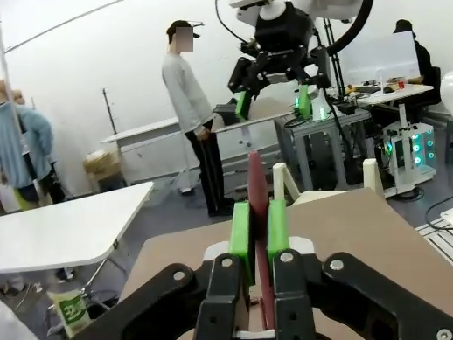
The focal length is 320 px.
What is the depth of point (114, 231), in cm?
86.4
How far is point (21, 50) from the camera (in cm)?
377.4
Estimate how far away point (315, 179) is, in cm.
282.8
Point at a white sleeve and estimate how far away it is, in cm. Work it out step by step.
Pixel: (172, 73)
Edge pixels: (168, 64), (195, 133)
Span in the image = √((195 - 168)² + (133 - 64)²) = 74 px
Physical span ≈ 57.3 cm
Distance from the camera = focal length × physical span / span in the image = 320 × 57.3 / 74 = 247.8 cm
